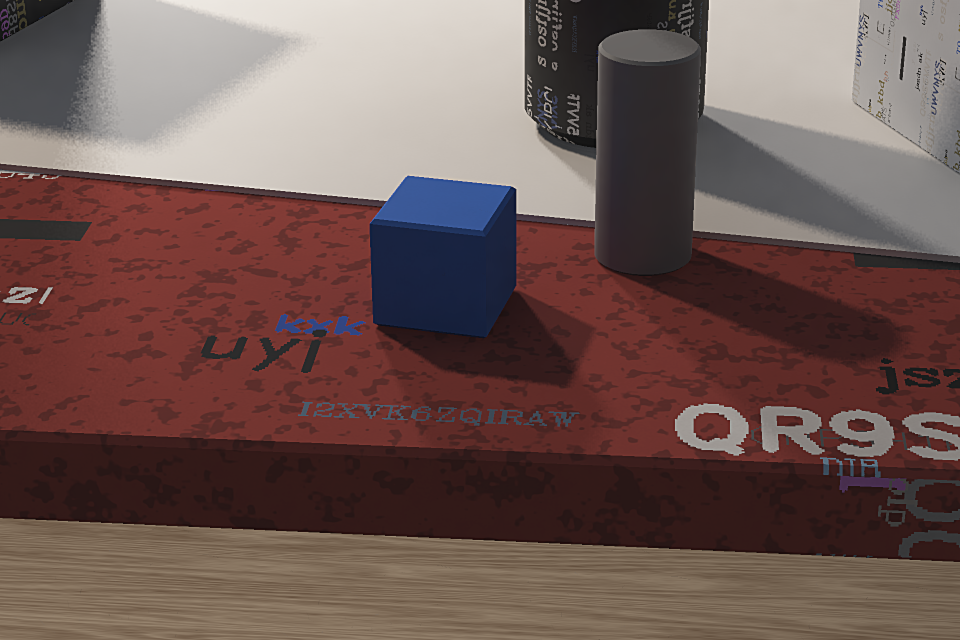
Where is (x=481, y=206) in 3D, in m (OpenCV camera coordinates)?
(0.000, -0.032, 0.565)

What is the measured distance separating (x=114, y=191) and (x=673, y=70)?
0.200 meters

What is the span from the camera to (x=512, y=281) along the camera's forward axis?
58.7 centimetres

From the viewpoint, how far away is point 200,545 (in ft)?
5.840

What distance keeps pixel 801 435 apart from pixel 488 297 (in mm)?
99

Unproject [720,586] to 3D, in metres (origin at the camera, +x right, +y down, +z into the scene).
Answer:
(0.208, 0.230, 1.717)

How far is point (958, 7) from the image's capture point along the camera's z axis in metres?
0.645

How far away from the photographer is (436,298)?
0.563 m

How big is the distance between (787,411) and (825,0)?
0.339m

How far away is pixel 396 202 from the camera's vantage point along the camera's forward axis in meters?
0.568

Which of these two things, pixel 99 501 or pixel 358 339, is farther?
pixel 358 339

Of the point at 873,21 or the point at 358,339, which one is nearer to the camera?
the point at 358,339

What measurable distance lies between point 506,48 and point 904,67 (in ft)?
0.541

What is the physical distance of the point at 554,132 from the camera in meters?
0.686

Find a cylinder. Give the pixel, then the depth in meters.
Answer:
(646, 151), 0.581 meters

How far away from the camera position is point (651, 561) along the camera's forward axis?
68.97 inches

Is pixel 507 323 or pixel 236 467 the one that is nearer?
pixel 236 467

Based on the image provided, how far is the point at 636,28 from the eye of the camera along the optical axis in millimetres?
657
